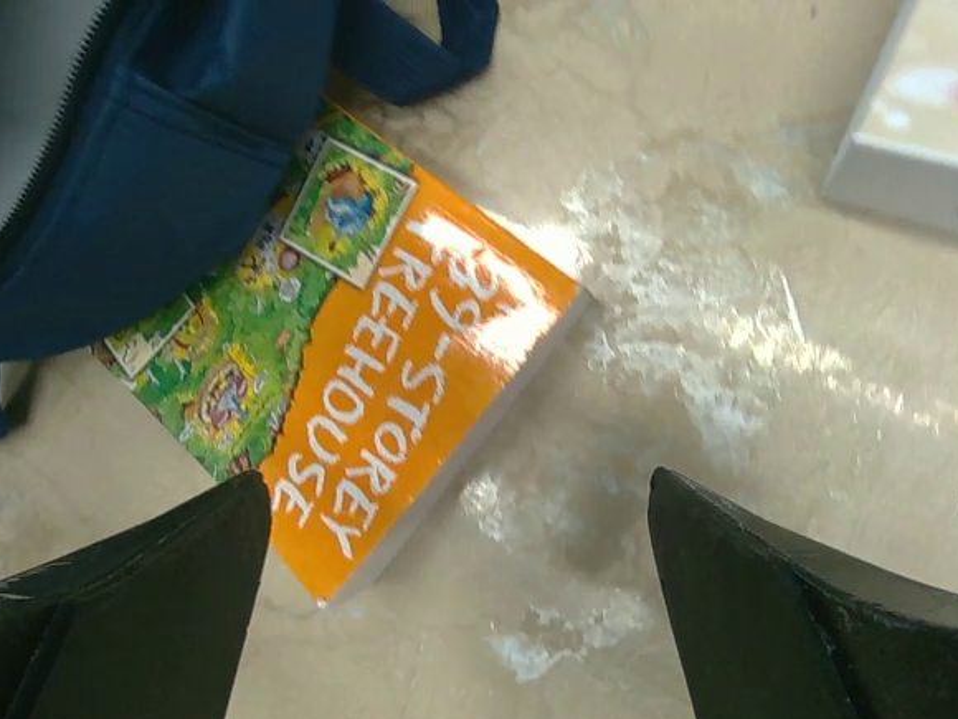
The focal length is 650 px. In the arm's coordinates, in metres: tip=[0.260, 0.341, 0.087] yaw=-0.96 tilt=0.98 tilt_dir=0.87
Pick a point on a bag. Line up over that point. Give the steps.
Bag: at (109, 141)
Going straight down, the gripper lands at: (535, 473)
Error right in the image ≈ -0.080 m
Error up in the image ≈ 0.084 m
Image right, in the arm's axes = (cos(yaw), sin(yaw)) = (cos(-0.96), sin(-0.96)) = (0.574, -0.819)
Image up, in the arm's axes = (-sin(yaw), cos(yaw)) = (0.819, 0.574)
Move = error right · image right + error up · image up = -0.080 · (0.574, -0.819) + 0.084 · (0.819, 0.574) = (0.023, 0.114) m
New position = tip + move = (0.260, 0.341) + (0.023, 0.114) = (0.283, 0.455) m
Distance to move = √(0.023² + 0.114²) = 0.116 m
Already lined up (within 0.02 m)? 0.116 ≥ 0.02, so no
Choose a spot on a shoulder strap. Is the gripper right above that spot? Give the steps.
Shoulder strap: at (380, 50)
Going straight down, the gripper lands at: (535, 473)
Error right in the image ≈ -0.039 m
Error up in the image ≈ 0.134 m
Image right, in the arm's axes = (cos(yaw), sin(yaw)) = (cos(-0.96), sin(-0.96)) = (0.574, -0.819)
Image up, in the arm's axes = (-sin(yaw), cos(yaw)) = (0.819, 0.574)
Move = error right · image right + error up · image up = -0.039 · (0.574, -0.819) + 0.134 · (0.819, 0.574) = (0.087, 0.109) m
New position = tip + move = (0.260, 0.341) + (0.087, 0.109) = (0.347, 0.450) m
Distance to move = √(0.087² + 0.109²) = 0.139 m
Lined up (within 0.02 m)? 0.139 ≥ 0.02, so no
